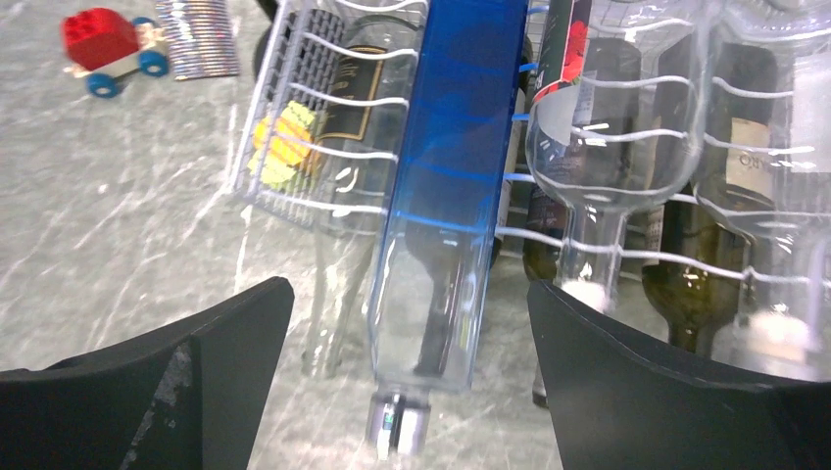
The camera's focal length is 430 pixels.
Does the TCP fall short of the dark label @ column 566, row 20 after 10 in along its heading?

No.

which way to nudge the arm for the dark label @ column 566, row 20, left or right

right

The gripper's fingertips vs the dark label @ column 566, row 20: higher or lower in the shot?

Lower.

